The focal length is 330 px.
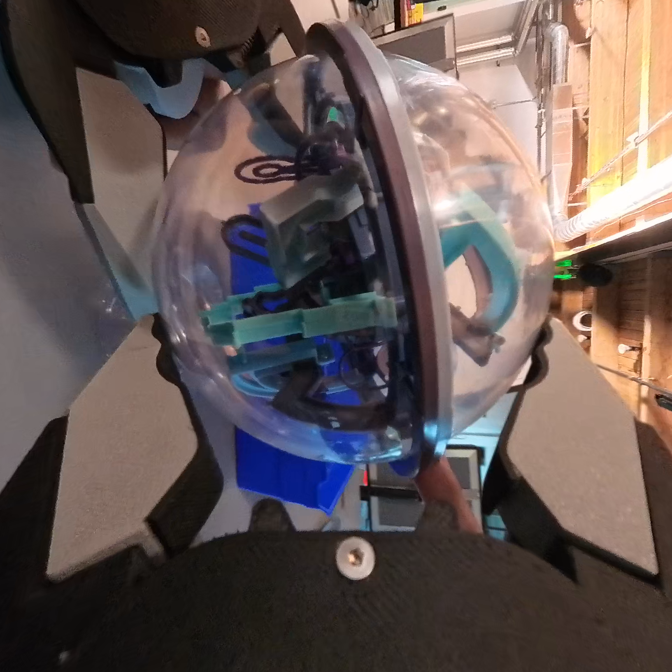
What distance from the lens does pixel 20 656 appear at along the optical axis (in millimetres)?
47

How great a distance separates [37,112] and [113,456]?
108mm

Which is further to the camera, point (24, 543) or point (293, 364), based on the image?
point (293, 364)

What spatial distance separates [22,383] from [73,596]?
0.168 meters

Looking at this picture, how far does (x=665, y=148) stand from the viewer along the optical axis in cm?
315.6

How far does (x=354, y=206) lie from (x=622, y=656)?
91 millimetres

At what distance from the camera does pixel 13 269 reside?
0.555ft

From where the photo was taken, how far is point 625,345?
12.901 ft

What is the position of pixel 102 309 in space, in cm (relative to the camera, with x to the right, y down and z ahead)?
(-14.2, -1.6, 21.2)

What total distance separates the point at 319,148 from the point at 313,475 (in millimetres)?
288

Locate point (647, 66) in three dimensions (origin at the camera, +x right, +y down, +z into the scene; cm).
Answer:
(317.9, -275.1, 314.9)

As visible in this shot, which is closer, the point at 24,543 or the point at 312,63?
the point at 24,543

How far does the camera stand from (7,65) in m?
0.104

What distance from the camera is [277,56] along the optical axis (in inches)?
6.01

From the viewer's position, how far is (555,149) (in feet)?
15.162

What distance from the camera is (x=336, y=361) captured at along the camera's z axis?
9.5 centimetres

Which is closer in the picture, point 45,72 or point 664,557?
point 664,557

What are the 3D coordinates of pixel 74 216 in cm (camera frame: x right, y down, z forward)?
(-14.7, -6.8, 19.6)

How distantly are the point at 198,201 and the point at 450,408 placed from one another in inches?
3.66

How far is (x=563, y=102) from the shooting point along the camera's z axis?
4.544 metres

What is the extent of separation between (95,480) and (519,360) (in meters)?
0.111
